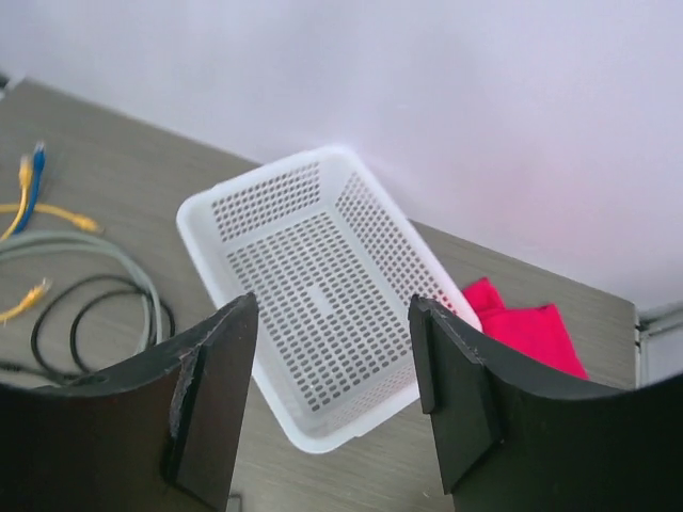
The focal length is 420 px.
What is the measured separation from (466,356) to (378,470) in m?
0.493

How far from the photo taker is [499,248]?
0.686 metres

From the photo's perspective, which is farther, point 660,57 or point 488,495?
point 660,57

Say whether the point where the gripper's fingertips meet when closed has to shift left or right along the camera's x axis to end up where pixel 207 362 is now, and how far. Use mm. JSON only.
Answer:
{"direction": "left", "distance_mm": 26}

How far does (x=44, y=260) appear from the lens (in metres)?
0.565

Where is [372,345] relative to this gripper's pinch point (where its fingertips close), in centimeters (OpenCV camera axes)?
(4.4, 10.6, 43.0)

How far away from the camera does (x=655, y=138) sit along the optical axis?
0.435 meters

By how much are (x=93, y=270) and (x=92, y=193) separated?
0.424ft

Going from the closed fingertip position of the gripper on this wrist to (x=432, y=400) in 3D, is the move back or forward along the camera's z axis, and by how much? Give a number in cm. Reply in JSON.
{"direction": "back", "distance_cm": 3.8}

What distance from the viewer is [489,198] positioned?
23.55 inches

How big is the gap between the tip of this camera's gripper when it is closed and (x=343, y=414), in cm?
38.0

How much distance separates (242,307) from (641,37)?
426 millimetres

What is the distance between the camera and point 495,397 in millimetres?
69

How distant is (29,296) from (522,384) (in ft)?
2.062

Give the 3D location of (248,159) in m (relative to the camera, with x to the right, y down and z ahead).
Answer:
(-0.158, -0.160, 0.696)

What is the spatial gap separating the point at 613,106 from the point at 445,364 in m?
0.444

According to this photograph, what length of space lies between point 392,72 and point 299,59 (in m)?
0.114

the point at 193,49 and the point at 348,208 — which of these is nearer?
the point at 193,49

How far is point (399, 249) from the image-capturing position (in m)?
0.573

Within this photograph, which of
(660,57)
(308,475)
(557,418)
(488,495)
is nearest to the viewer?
(557,418)

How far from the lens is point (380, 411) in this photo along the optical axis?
445 mm

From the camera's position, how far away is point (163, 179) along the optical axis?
0.652 metres

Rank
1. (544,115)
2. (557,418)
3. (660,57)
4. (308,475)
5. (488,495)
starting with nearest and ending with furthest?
(557,418)
(488,495)
(660,57)
(544,115)
(308,475)

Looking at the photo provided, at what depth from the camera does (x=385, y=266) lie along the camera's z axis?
610 millimetres

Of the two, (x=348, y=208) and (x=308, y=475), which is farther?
(x=348, y=208)

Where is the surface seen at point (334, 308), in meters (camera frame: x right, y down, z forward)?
(-0.012, 0.076, 0.594)

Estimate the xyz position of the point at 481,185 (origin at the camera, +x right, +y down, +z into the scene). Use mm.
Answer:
(192, -98, 578)
